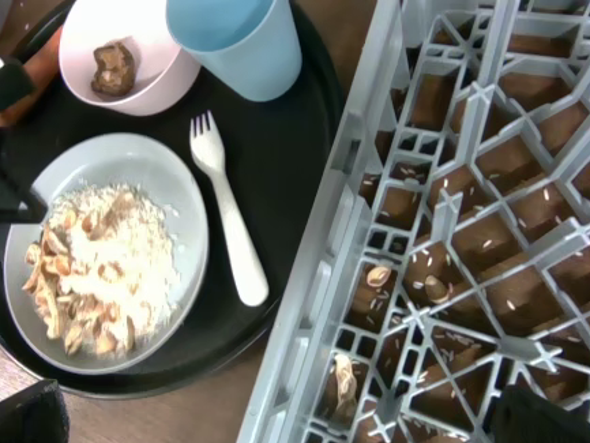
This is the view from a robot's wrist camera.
fingertip-nearest of the round tray located at (280, 131), the small white bowl located at (104, 21):
The round tray.
in-plane offset from the tool axis to the white fork located at (206, 145):
54 mm left, 0 mm up.
